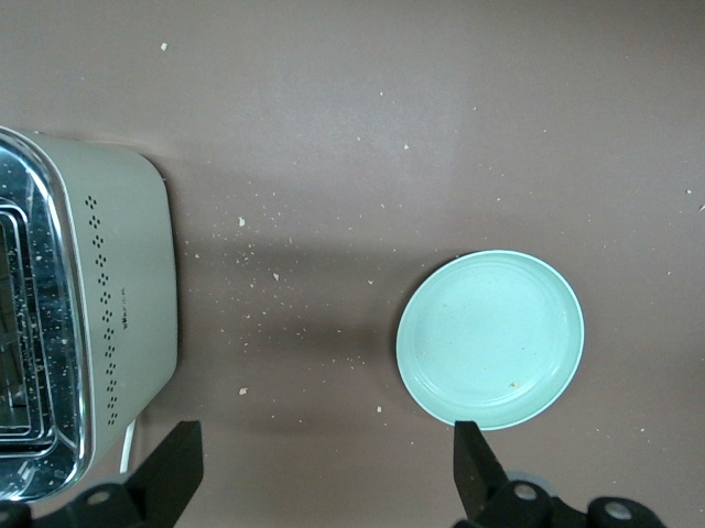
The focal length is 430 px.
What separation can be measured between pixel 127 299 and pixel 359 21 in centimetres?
32.4

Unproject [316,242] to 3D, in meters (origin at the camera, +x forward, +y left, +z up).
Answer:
(0.440, 0.041, 0.027)

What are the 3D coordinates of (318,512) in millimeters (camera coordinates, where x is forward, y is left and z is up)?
(503, 44, -289)

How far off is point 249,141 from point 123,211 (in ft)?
0.476

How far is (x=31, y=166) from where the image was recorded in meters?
0.243

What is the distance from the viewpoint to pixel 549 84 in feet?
1.379

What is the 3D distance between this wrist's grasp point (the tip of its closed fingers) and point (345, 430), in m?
0.341

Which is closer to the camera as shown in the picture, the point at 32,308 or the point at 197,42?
the point at 32,308

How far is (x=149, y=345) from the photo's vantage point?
367mm

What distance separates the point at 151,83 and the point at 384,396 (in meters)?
0.400

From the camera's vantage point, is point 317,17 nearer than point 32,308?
No

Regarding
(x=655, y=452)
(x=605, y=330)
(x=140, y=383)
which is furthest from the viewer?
(x=655, y=452)

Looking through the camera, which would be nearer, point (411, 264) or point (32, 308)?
point (32, 308)

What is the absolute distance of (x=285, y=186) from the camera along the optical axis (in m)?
0.428

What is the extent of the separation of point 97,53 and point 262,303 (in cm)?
28.4

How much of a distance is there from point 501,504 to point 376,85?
39.2 centimetres

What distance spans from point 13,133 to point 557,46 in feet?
1.485

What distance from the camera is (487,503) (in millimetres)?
104

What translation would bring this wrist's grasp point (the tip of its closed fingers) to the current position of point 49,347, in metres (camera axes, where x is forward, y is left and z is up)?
(0.097, 0.179, 0.014)

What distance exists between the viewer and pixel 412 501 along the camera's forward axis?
50.5cm

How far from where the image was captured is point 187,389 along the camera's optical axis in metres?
0.465

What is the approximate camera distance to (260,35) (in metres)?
0.401

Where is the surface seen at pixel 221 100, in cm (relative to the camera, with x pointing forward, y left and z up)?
(41.0, 13.0, 16.3)

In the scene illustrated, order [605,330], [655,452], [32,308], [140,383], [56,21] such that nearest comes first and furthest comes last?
[32,308] → [140,383] → [56,21] → [605,330] → [655,452]

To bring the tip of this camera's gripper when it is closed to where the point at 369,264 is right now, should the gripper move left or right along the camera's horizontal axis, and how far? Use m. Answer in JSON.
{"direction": "right", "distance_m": 0.024}

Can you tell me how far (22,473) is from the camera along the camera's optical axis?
27.9cm

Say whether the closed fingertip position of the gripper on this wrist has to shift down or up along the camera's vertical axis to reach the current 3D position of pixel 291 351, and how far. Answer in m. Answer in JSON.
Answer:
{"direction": "down", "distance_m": 0.027}
